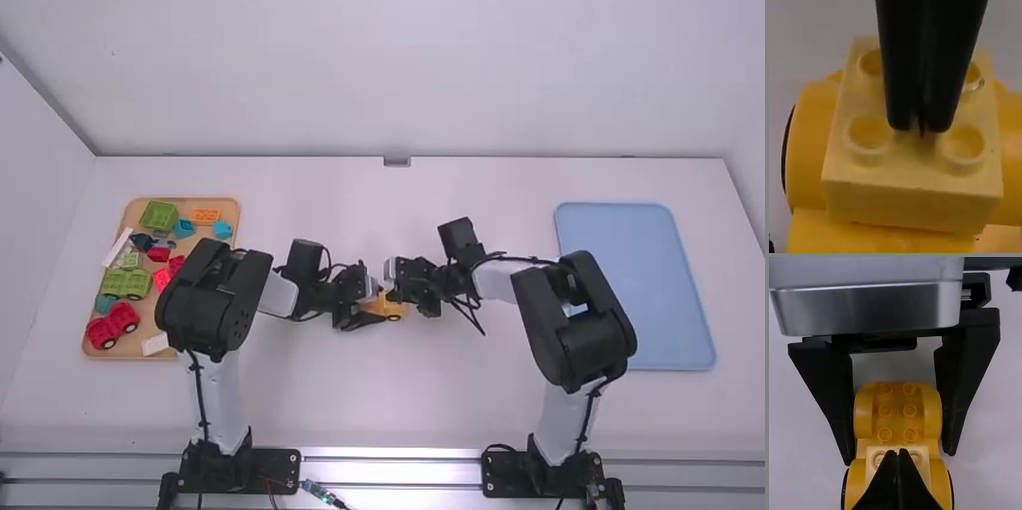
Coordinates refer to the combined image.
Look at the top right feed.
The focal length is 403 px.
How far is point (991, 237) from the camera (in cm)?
8.8
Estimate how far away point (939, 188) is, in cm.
7.2
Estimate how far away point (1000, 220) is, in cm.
9.0
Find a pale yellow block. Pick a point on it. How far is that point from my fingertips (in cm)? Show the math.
Where the fingertips would meet: at (895, 242), depth ~ 9.5 cm
Pale yellow block: at (910, 201), depth ~ 7.5 cm
Forward = object depth - fingertip depth = 7.5 - 9.5 = -2.0 cm
Right of the fingertips ~ 0.3 cm
Down from the fingertips ~ -1.5 cm
Total distance = sqrt(forward**2 + right**2 + down**2) = sqrt((-2.0)**2 + 0.3**2 + (-1.5)**2) = 2.5 cm
